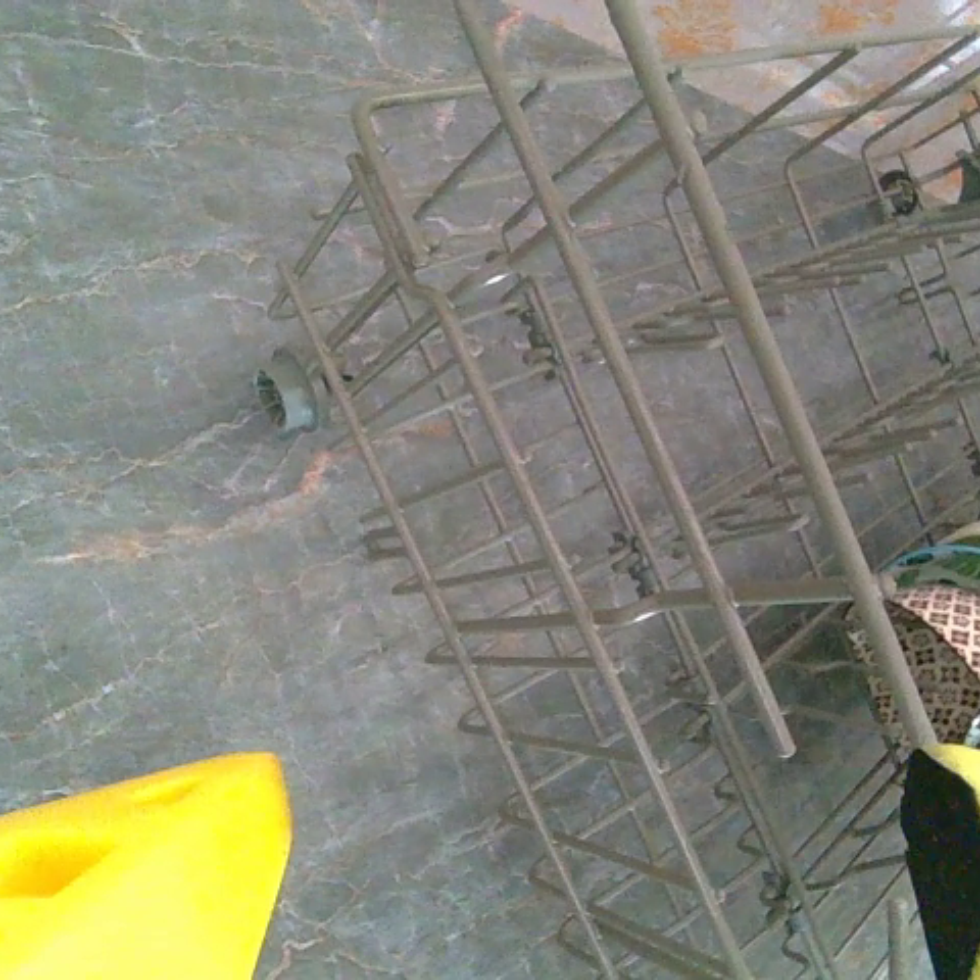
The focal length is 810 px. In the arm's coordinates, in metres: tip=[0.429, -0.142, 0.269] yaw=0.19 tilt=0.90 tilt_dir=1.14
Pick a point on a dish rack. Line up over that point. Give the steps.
Dish rack: at (648, 270)
Going straight down, the gripper lands at: (195, 726)
Error right in the picture ≈ 0.214 m
Error up in the picture ≈ 0.247 m
Picture right, in the arm's axes = (cos(yaw), sin(yaw)) = (cos(0.19), sin(0.19)) = (0.982, 0.189)
Picture up, in the arm's axes = (-sin(yaw), cos(yaw)) = (-0.189, 0.982)
Move = error right × picture right + error up × picture up = 0.214 × (0.982, 0.189) + 0.247 × (-0.189, 0.982) = (0.163, 0.283) m
Target = tip + move = (0.429, -0.142) + (0.163, 0.283) = (0.592, 0.141) m
Distance to move = √(0.163² + 0.283²) = 0.327 m
Lined up before moving (within 0.02 m)? 0.327 ≥ 0.02, so no
